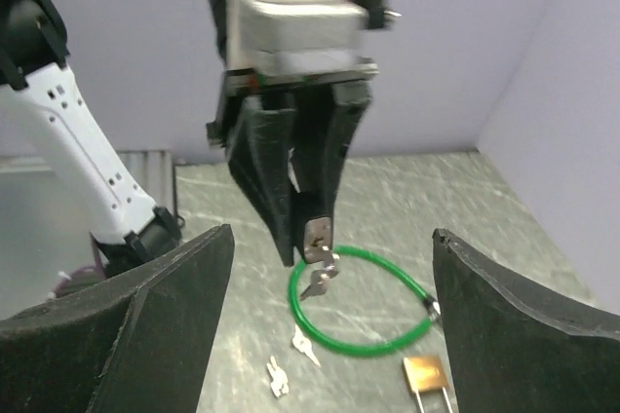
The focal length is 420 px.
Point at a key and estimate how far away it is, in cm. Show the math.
Location: (302, 343)
Edge pixels: (294, 334), (320, 364)
Apparent span = √((320 - 294)² + (364 - 334)²) = 40 px
Real span ≈ 5.5 cm
Distance = focal length · real span / apparent span = 420 · 5.5 / 40 = 57.8 cm
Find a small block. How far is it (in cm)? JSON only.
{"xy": [425, 375], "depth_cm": 58.5}
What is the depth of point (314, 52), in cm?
16.0
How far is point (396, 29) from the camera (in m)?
0.77
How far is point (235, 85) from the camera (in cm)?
20.7
